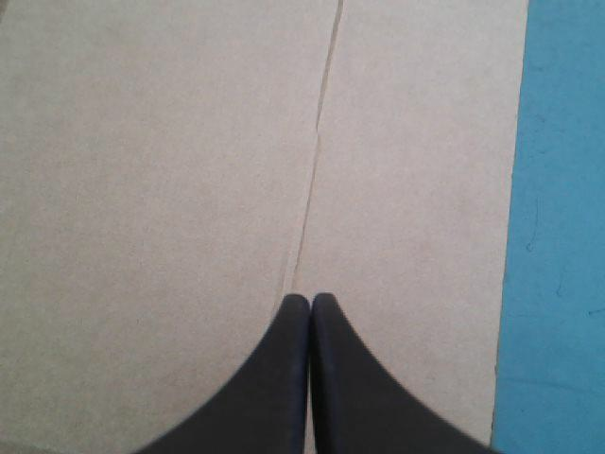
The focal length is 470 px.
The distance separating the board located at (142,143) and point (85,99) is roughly 1.7 in.
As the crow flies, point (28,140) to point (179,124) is 3.2 in.
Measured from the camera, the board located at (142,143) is 9.9 in away.
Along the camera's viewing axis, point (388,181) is 9.4 in out.
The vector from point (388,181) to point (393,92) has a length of 2.0 in.
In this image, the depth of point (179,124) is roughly 10.0 in.
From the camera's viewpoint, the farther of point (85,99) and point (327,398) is point (85,99).
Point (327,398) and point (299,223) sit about 6.4 in from each other.
